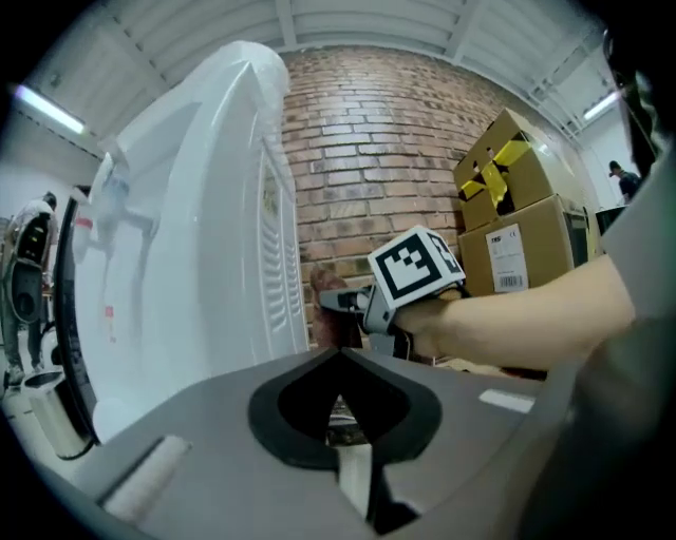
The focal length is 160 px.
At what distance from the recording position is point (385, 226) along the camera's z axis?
1.562 ft

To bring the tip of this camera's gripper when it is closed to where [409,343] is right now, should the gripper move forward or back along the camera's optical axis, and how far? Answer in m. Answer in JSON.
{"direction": "forward", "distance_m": 0.053}

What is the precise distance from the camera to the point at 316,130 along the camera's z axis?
513 millimetres

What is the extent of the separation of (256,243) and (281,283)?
76 millimetres

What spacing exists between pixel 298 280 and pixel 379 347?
190 mm

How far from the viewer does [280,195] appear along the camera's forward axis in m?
0.226

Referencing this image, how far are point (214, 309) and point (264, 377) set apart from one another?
0.169ft

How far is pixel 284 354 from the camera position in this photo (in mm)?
170

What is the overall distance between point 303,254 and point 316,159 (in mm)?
351

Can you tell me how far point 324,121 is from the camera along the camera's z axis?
516 mm

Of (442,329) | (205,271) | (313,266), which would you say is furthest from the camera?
(313,266)

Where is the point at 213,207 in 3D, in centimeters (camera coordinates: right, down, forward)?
(-7.4, -3.8, 7.9)

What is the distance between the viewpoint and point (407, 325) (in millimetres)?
158

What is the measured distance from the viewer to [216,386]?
50 millimetres

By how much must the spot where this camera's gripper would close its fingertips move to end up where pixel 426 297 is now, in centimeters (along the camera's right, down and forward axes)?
(9.1, -2.2, 5.0)

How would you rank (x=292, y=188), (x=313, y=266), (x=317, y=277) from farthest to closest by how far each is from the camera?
(x=313, y=266) > (x=292, y=188) > (x=317, y=277)

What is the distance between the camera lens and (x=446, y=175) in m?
0.488

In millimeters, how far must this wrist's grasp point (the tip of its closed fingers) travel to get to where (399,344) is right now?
90

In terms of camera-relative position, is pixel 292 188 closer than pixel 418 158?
Yes

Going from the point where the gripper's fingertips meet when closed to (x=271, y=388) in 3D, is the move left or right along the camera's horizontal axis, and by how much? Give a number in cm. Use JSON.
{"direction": "left", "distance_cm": 3.5}

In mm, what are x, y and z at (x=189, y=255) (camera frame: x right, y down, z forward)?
(-71, -6, 61)

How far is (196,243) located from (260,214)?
96 mm

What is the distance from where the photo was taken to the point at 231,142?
0.090m

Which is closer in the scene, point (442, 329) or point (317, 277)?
point (442, 329)

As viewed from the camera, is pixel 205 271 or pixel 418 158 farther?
pixel 418 158

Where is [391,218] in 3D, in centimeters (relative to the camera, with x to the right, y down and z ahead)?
(17.4, -16.0, 47.8)

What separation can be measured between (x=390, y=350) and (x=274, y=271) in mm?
164
